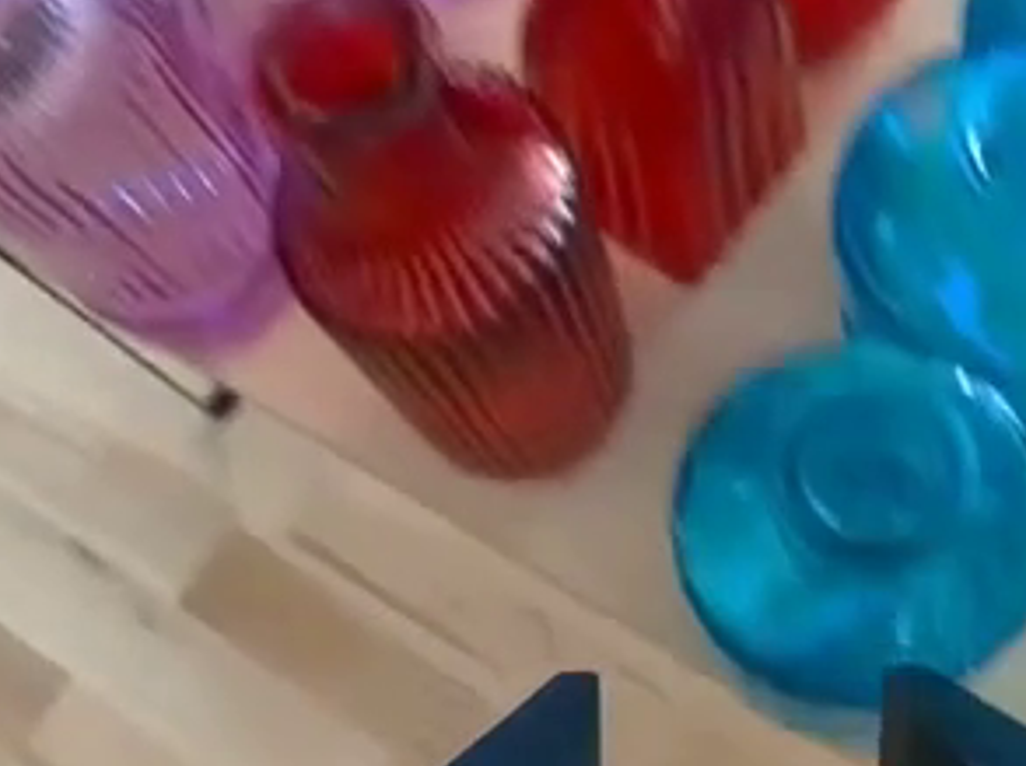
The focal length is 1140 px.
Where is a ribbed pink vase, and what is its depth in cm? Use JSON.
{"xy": [12, 47], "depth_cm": 20.9}
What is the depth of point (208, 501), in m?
0.450
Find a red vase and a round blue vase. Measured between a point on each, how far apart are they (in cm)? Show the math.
Red vase: at (442, 253), depth: about 19.3 cm
Round blue vase: at (863, 508), depth: about 17.8 cm
Difference across the image: about 8.1 cm
Depth difference = 19.3 - 17.8 = 1.5 cm
Distance = sqrt(difference across the image^2 + depth difference^2) = sqrt(8.1^2 + 1.5^2) = 8.2 cm
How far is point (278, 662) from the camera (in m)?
0.430
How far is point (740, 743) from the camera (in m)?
0.404
